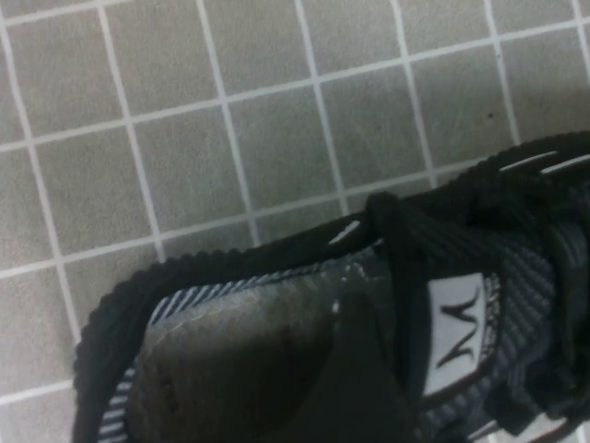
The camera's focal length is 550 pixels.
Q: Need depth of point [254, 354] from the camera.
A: 20.8 cm.
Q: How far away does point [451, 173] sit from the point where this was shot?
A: 23.6 cm.
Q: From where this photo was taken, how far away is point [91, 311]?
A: 22.3 cm.
